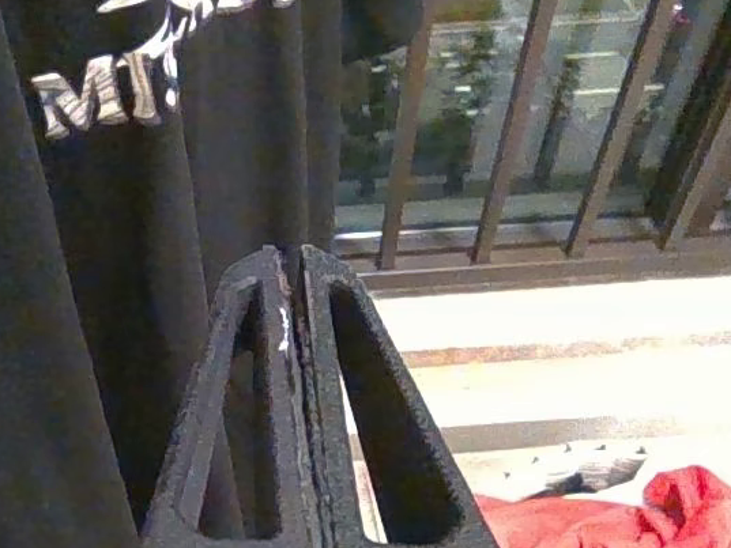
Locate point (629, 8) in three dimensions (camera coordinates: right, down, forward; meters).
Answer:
(0.269, -0.280, 1.027)

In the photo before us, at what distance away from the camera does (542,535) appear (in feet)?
2.984

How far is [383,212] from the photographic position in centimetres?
115.7

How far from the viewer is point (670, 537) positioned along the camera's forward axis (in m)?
0.905

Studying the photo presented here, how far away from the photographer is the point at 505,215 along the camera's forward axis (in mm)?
1223

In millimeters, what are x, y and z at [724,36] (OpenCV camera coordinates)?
(387, -262, 1092)

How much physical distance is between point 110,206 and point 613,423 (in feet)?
3.874

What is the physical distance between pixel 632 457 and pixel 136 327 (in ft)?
2.519

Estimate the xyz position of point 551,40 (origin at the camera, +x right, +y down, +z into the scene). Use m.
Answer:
(0.193, -0.253, 1.037)

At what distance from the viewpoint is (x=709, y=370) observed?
52.90 inches

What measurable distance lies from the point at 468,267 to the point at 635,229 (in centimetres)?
23.8

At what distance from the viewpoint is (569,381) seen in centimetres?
131.7

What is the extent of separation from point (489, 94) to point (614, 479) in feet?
1.465

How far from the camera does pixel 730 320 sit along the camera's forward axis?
4.127 feet

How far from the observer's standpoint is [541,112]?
1.108 m

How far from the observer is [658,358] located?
131.4cm
